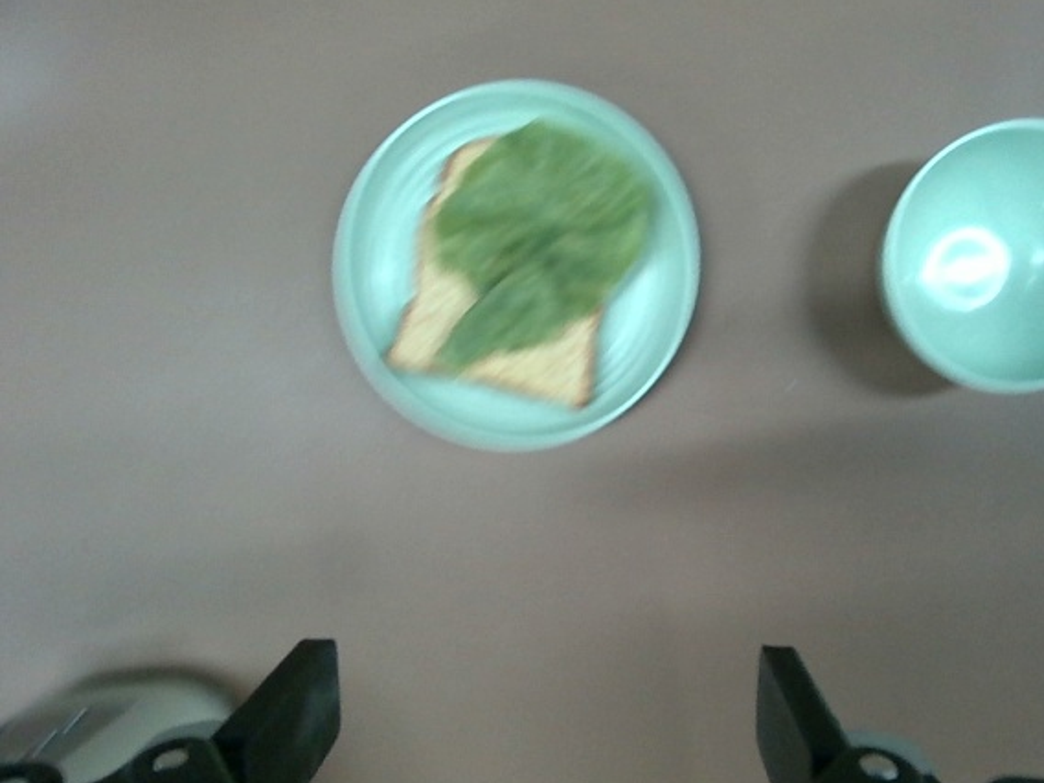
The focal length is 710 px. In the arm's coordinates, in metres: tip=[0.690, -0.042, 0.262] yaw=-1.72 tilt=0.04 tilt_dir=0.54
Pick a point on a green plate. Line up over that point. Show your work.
Green plate: at (647, 317)
Spot straight below the gripper: (589, 494)
Offset right in the picture ≈ 0.036 m
Offset up in the picture ≈ 0.104 m
Picture right, in the arm's axes = (cos(yaw), sin(yaw)) = (cos(-1.72), sin(-1.72)) = (-0.149, -0.989)
Picture up, in the arm's axes = (-sin(yaw), cos(yaw)) = (0.989, -0.149)
Move = offset right * picture right + offset up * picture up = 0.036 * (-0.149, -0.989) + 0.104 * (0.989, -0.149) = (0.097, -0.051) m
New position = tip + move = (0.690, -0.042) + (0.097, -0.051) = (0.787, -0.093) m
Length of the move = sqrt(0.097^2 + (-0.051)^2) = 0.110 m
Lined up before moving (within 0.02 m)? 0.110 >= 0.02, so no
